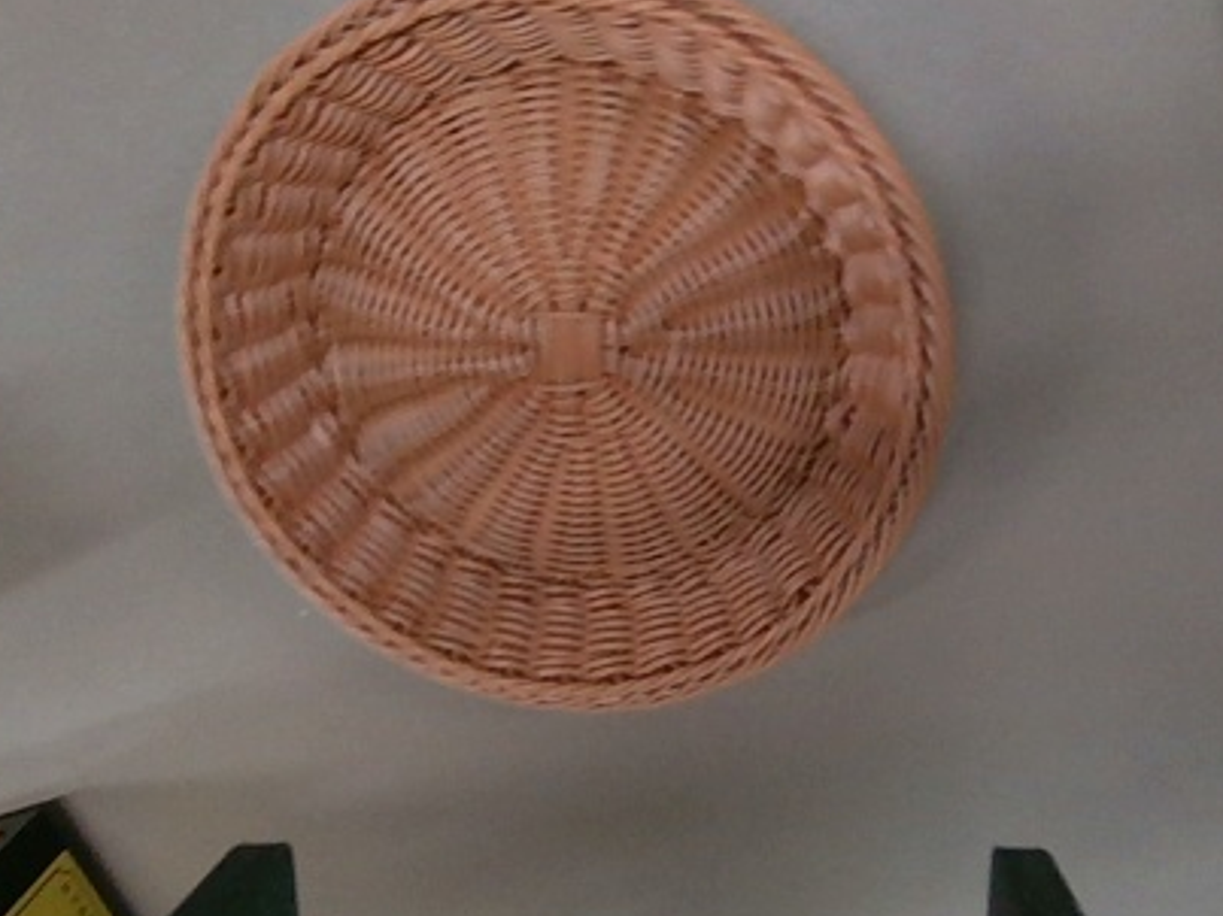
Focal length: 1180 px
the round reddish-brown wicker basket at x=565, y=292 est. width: 28.7 cm
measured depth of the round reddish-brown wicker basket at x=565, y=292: 47.4 cm
